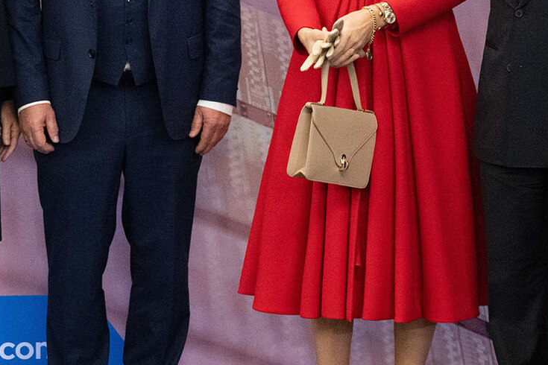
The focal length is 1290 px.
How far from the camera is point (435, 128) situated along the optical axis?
3416mm

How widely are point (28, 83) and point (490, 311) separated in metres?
1.43

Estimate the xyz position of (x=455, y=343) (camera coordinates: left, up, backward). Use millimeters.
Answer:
(-589, -520, -4190)

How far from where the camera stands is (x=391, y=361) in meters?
4.24

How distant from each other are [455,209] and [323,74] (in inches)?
20.3

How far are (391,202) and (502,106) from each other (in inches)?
15.8

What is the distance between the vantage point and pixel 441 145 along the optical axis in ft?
11.2

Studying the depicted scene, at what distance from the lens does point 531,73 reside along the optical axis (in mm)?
3166

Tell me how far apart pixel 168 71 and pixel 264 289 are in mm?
693

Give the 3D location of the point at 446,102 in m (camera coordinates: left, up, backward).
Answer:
(-0.46, 0.21, -3.42)

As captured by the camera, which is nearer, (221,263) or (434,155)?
(434,155)

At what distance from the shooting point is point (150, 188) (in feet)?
12.5

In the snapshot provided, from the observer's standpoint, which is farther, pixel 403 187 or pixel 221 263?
pixel 221 263

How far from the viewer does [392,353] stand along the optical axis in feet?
14.0

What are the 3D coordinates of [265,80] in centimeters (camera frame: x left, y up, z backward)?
(3, 33, -421)

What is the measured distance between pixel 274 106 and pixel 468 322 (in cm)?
94

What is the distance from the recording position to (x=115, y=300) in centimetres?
435

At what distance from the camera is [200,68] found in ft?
12.5

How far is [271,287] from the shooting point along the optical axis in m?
3.50

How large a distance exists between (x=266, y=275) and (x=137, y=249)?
1.77 ft
